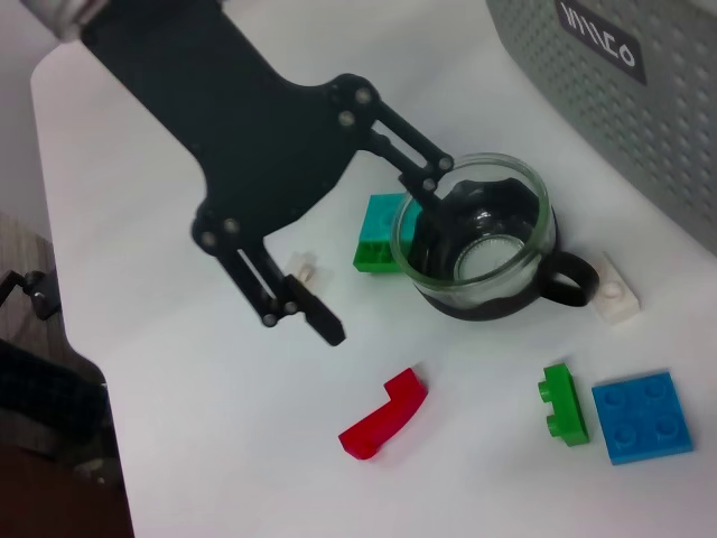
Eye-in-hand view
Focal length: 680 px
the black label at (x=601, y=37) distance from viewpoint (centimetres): 25.9
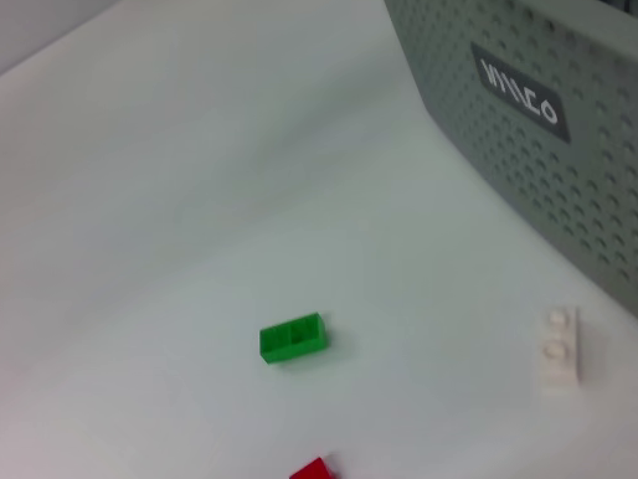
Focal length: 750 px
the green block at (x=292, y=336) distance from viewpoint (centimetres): 36.8
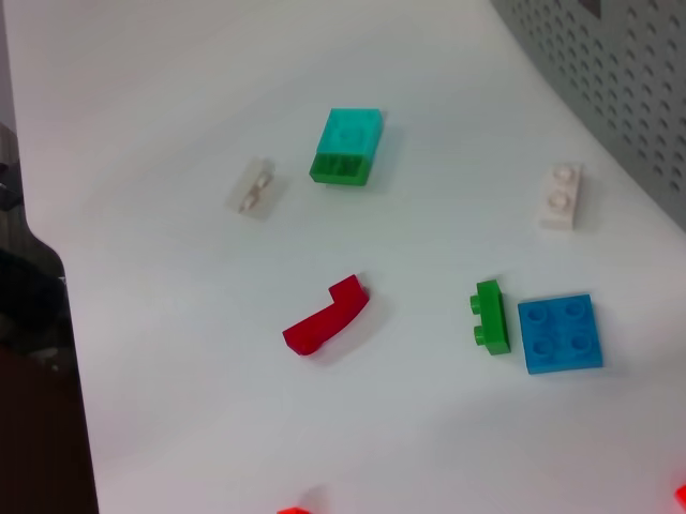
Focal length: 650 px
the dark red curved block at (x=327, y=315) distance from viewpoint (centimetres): 33.2
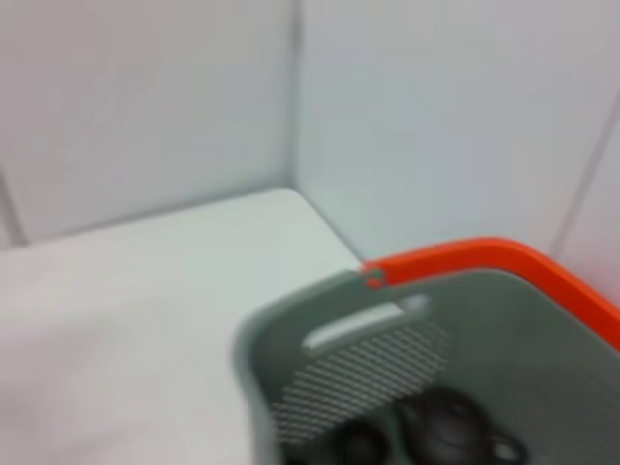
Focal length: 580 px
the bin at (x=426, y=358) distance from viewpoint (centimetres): 51.9
